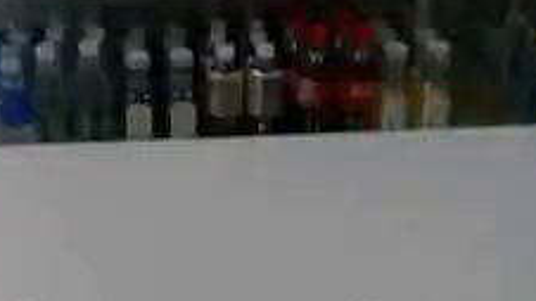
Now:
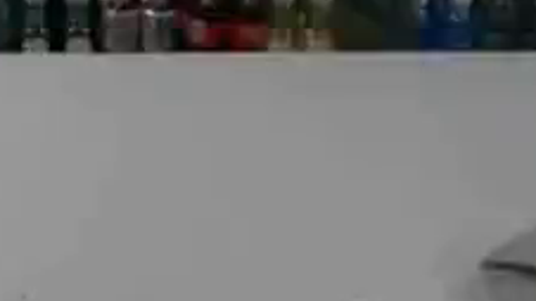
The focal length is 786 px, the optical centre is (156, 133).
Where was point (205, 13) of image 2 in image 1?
[313, 71]
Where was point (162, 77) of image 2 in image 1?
[299, 160]
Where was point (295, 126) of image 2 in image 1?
[461, 218]
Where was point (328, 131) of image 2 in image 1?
[502, 223]
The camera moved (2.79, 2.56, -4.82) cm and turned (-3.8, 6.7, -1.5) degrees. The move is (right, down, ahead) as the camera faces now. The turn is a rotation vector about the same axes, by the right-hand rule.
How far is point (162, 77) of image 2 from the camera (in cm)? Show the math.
Match in image 1: (299, 160)
Lens distortion: small
Corrected for the turn = (299, 160) rotated by (3.8, -6.7, 1.5) degrees = (206, 110)
Parallax in x = 206 - 162 = 44 px
Pixels from centre = 206 - 156 = 50 px
Depth = (focal length · move right - pixels from centre · move ahead) / parallax = (786 · 2.79 - 50 · (-4.82)) / 44 = (2192.94 - (-241)) / 44 = 2433.94 / 44 = 55.3 cm
